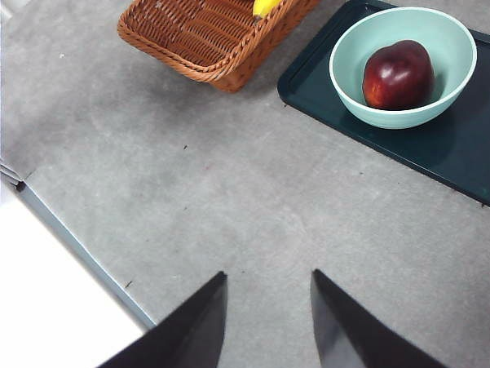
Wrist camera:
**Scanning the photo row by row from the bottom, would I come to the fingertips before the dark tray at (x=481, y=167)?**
Yes.

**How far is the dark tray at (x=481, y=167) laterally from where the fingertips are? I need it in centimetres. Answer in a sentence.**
Taken left-right from the claw, the dark tray is located 18.2 cm to the right.

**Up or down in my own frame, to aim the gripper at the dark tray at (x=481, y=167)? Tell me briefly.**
It's down.

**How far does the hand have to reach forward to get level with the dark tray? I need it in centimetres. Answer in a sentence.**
The forward distance from the fingertips along the approach axis to the dark tray is 19.8 cm.

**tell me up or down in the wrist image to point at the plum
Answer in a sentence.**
From the wrist cam's viewpoint, getting the tool on the plum means going up.

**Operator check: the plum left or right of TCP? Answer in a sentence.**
Horizontally, the plum is offset from the gripper to the right.

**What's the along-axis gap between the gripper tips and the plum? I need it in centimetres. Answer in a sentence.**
The gripper's remaining advance to be level with the plum is 22.3 cm.

